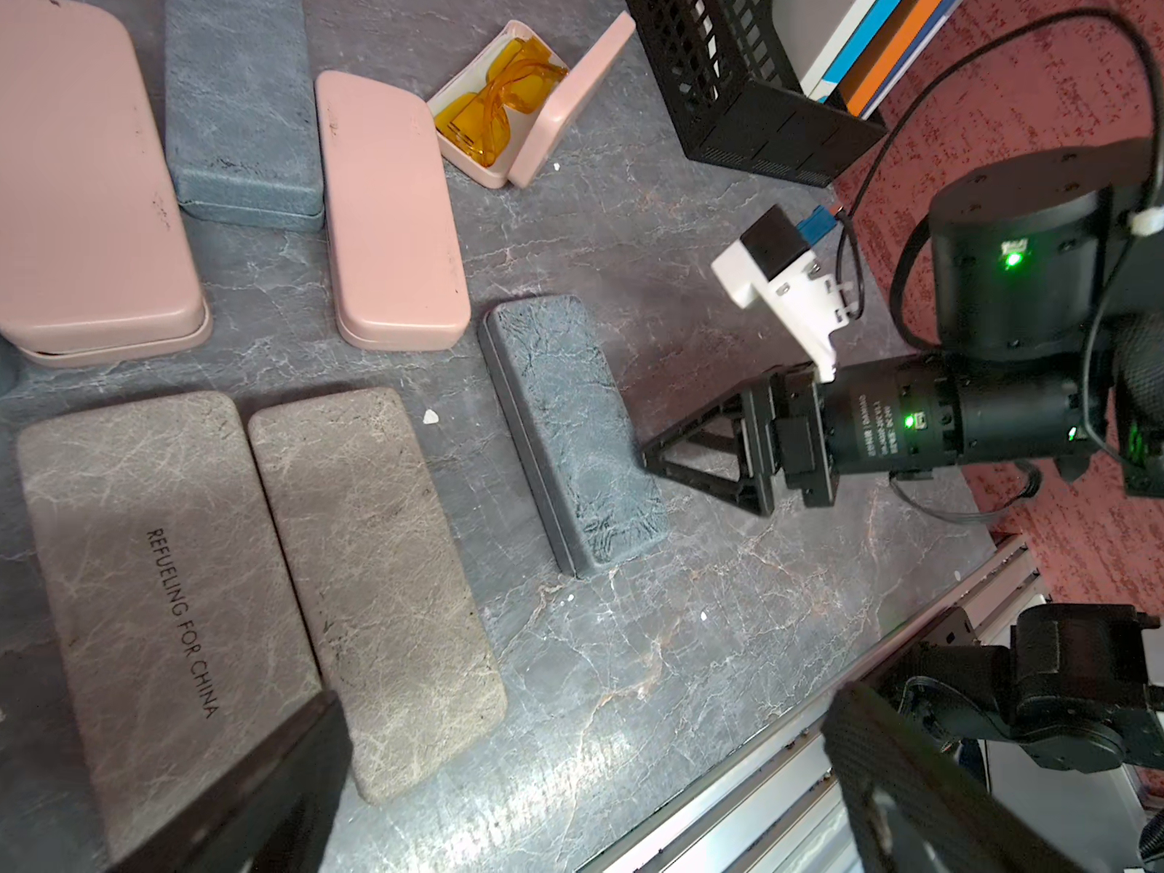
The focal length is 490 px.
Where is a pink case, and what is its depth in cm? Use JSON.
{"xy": [394, 244], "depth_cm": 27.5}
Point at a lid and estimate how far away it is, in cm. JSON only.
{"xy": [569, 98], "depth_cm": 31.1}
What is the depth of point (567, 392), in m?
0.303
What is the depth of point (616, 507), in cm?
29.5
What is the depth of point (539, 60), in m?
0.407
